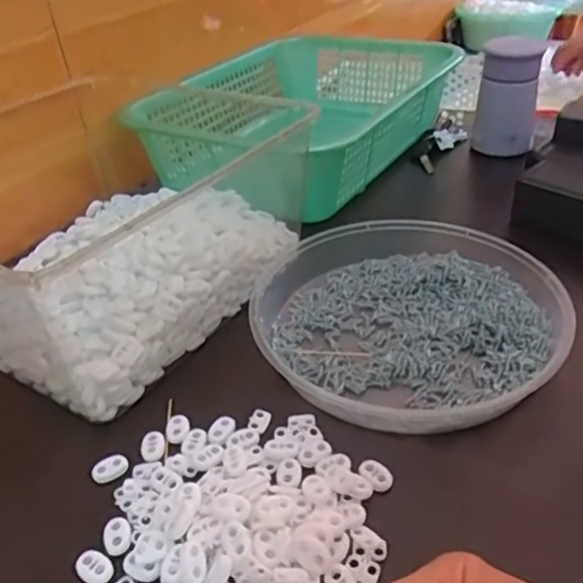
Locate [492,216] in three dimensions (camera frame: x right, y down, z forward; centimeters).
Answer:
(25.4, -9.5, 75.5)

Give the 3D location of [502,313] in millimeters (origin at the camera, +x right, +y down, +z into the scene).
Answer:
(165, 18, 466)

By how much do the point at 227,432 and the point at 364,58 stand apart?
66.1 centimetres

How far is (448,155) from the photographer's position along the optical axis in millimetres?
777

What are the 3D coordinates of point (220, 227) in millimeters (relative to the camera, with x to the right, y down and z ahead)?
(-63, -57, 530)

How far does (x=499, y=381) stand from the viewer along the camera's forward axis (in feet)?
1.368

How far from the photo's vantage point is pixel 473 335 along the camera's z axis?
1.499ft

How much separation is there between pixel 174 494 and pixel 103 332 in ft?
0.449

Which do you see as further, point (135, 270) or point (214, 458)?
point (135, 270)

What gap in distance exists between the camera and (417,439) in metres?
0.392

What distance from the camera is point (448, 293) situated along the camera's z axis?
501 millimetres

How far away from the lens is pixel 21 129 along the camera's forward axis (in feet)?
2.089

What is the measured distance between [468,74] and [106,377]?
89.1 centimetres

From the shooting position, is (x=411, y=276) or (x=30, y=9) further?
(x=30, y=9)

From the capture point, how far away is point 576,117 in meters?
0.652

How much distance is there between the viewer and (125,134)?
709 mm

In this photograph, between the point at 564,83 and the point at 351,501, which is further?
the point at 564,83

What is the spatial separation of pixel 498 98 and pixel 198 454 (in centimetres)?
55.5

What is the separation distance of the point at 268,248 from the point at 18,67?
1.034 feet

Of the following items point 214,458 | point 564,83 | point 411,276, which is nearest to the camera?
point 214,458

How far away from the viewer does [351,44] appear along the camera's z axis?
87.8cm

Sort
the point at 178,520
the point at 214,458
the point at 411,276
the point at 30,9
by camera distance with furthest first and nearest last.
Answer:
the point at 30,9
the point at 411,276
the point at 214,458
the point at 178,520

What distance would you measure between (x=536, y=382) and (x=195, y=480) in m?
0.229
